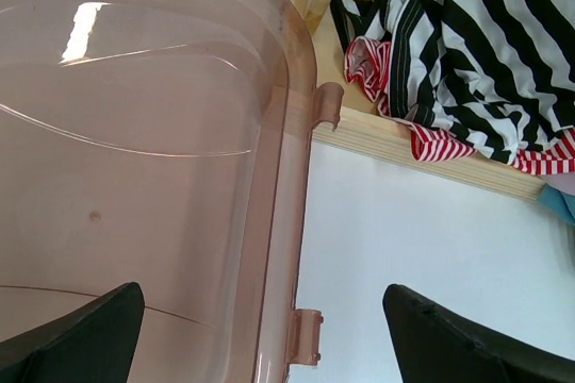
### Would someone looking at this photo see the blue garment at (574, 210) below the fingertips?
No

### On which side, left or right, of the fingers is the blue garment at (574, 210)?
Right

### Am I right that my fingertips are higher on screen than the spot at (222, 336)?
Yes

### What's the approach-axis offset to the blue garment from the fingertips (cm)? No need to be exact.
About 23 cm

